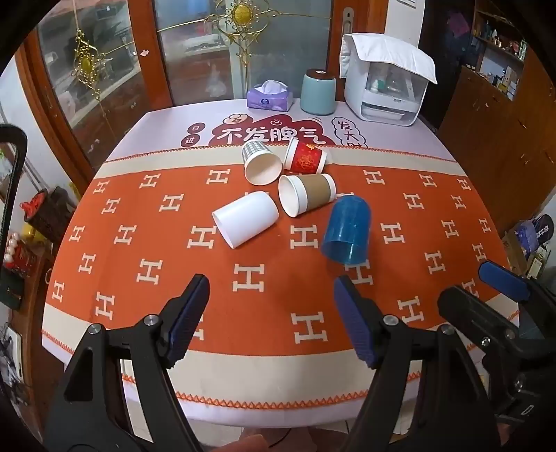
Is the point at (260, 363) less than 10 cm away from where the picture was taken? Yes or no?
No

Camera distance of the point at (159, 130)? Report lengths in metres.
~0.588 m

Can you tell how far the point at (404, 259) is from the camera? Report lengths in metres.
~0.328 m

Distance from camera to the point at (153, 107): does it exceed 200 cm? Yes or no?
No

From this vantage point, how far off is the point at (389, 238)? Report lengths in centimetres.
~35.4 cm

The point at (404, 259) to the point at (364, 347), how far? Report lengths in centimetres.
~32.4 cm

